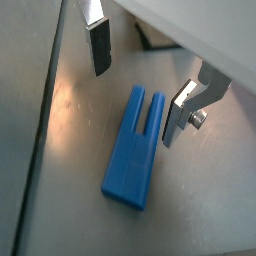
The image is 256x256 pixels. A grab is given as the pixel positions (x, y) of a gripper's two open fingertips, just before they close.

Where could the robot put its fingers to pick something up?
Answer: [[110, 132], [166, 152]]

